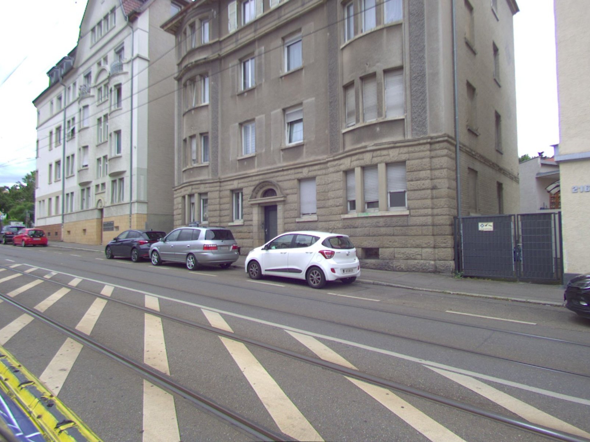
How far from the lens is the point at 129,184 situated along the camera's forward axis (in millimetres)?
25247

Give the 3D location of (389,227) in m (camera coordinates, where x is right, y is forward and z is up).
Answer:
(3.19, 12.41, -0.22)

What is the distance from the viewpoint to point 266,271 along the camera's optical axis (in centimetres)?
1087

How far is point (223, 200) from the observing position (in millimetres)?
19008

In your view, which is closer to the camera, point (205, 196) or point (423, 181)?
point (423, 181)

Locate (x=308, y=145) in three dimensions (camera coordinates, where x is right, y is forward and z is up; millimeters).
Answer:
(578, 15447, 3077)

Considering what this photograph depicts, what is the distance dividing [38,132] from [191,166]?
99.1 feet

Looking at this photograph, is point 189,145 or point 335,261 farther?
point 189,145

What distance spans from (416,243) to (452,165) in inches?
106

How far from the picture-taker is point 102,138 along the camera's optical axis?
28.7 meters

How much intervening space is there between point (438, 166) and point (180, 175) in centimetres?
1498

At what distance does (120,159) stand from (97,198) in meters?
4.92

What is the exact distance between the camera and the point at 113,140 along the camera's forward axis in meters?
26.3

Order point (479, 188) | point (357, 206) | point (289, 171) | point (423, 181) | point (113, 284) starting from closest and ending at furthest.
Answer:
point (113, 284)
point (423, 181)
point (357, 206)
point (479, 188)
point (289, 171)

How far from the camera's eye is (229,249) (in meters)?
13.6

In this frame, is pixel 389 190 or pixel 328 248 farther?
pixel 389 190

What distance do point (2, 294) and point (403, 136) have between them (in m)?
11.8

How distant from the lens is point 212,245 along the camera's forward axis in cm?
1308

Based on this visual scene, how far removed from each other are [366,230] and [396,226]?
3.53ft

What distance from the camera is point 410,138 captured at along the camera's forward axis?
40.2 feet

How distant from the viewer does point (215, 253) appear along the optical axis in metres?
13.1

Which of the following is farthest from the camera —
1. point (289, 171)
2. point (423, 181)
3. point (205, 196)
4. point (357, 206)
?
point (205, 196)

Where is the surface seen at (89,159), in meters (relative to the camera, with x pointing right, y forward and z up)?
(-16.50, 29.60, 4.82)
